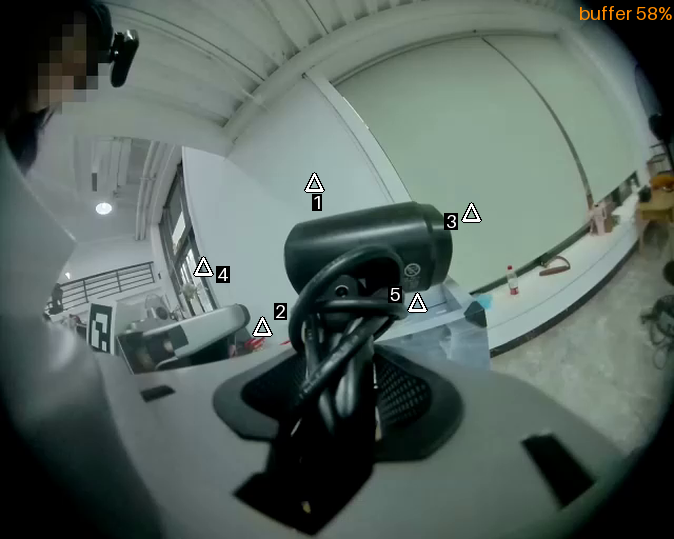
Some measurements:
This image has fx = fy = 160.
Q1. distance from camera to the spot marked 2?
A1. about 1.553 m

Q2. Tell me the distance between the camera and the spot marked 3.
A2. about 0.836 m

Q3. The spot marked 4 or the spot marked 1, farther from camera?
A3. the spot marked 4

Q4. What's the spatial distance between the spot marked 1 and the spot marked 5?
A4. about 1.004 m

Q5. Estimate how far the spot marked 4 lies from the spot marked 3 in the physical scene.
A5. about 2.984 m

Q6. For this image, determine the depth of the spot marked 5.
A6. about 0.760 m

